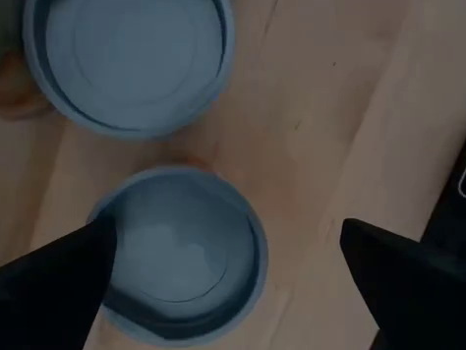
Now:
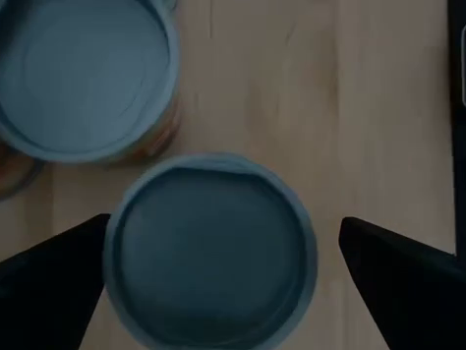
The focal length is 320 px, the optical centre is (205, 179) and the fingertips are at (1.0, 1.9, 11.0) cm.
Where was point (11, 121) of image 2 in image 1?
[51, 70]
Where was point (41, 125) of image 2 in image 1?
[76, 82]
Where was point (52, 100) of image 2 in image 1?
[94, 64]
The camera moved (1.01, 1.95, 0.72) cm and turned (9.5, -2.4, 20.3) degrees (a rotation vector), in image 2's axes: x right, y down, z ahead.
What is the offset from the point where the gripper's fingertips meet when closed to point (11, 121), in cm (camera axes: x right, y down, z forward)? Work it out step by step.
Same point in image 1: (51, 70)
Lens distortion: small
Without the rotation = (51, 70) rotated by (-9.5, 2.4, -20.3) degrees = (53, 181)
Parallax in y = 181 − 121 = 60 px
Pixels from centre = 181 − 179 = 2 px
Depth = (focal length × move down − pixels from centre × move ahead) ÷ parallax = (320 × 1.95 − 2 × 0.72) ÷ 60 = (624 − 1.44) ÷ 60 = 622.56 ÷ 60 = 10.4 cm
Right of the camera = (x − centre x) × depth ÷ focal length = (11 − 205) × 10.4 ÷ 320 = -6.3 cm
Down from the camera = (y − centre y) × depth ÷ focal length = (121 − 179) × 10.4 ÷ 320 = -1.9 cm
From the fingertips = (right, down, depth) − fingertips = (-6.3, -1.9, 10.4) − (1.0, 1.9, 11.0) = (-7.3, -3.8, -0.6) cm
Is that point where the fingertips would close? no
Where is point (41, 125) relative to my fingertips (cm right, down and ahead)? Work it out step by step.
Same point in image 1: (76, 82)
Lens distortion: small
Without the rotation = (76, 82) rotated by (-9.5, 2.4, -20.3) degrees = (79, 183)
Parallax in y = 183 − 125 = 58 px
Pixels from centre = 183 − 179 = 4 px
Depth = (focal length × move down − pixels from centre × move ahead) ÷ parallax = (320 × 1.95 − 4 × 0.72) ÷ 58 = (624 − 2.88) ÷ 58 = 621.12 ÷ 58 = 10.7 cm
Right of the camera = (x − centre x) × depth ÷ focal length = (41 − 205) × 10.7 ÷ 320 = -5.5 cm
Down from the camera = (y − centre y) × depth ÷ focal length = (125 − 179) × 10.7 ÷ 320 = -1.8 cm
From the fingertips = (right, down, depth) − fingertips = (-5.5, -1.8, 10.7) − (1.0, 1.9, 11.0) = (-6.5, -3.7, -0.3) cm
Is that point where the fingertips would close? no
